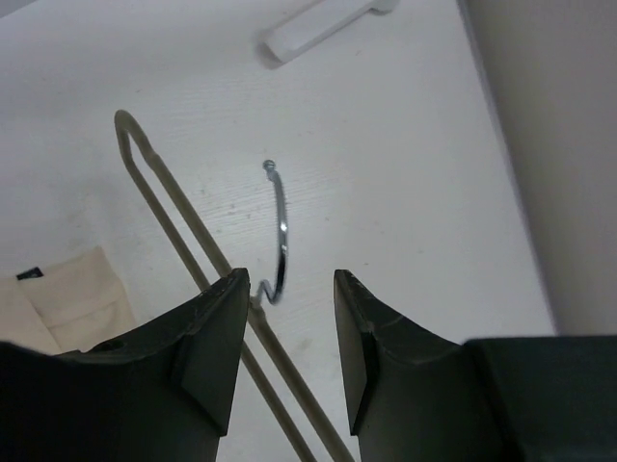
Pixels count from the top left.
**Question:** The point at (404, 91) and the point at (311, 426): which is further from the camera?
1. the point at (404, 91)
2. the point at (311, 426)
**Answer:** 1

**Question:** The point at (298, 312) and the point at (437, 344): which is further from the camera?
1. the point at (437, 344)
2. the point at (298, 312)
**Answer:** 2

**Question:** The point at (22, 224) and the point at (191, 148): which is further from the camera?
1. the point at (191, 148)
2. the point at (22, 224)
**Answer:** 1

